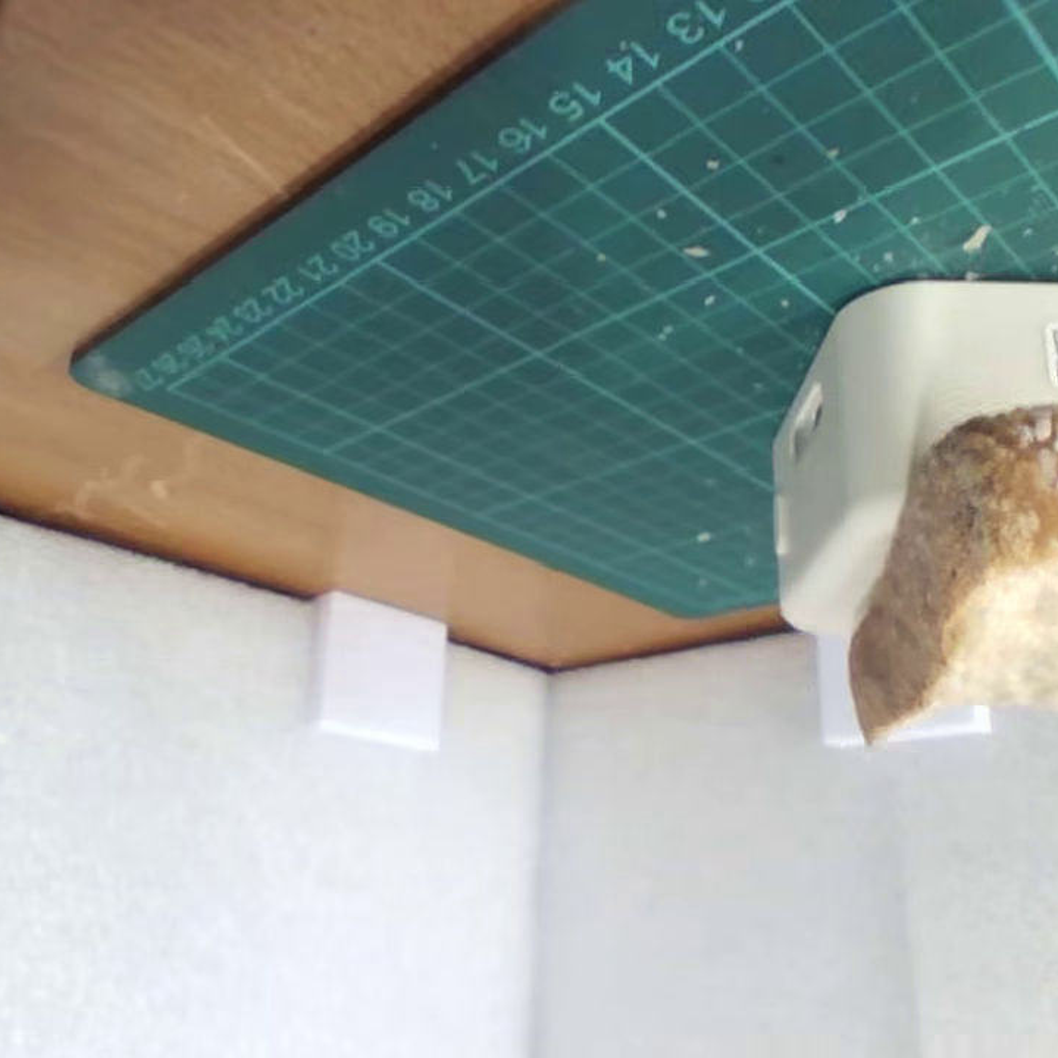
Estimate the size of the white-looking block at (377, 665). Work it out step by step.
Real span ≈ 6.3 cm
Edges: (372, 741), (382, 605)
Span in pixels = sqrt((382 - 372)^2 + (741 - 605)^2) = 136 px
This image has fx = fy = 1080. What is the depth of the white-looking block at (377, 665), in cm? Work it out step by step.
Distance = focal length * real span / span in pixels = 1080 * 6.3 / 136 = 50.0 cm
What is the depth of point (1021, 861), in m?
0.419
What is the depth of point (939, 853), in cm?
43.9
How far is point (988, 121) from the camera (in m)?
0.206
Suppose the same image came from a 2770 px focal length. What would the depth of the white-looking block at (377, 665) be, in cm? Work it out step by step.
Distance = focal length * real span / span in pixels = 2770 * 6.3 / 136 = 128.3 cm
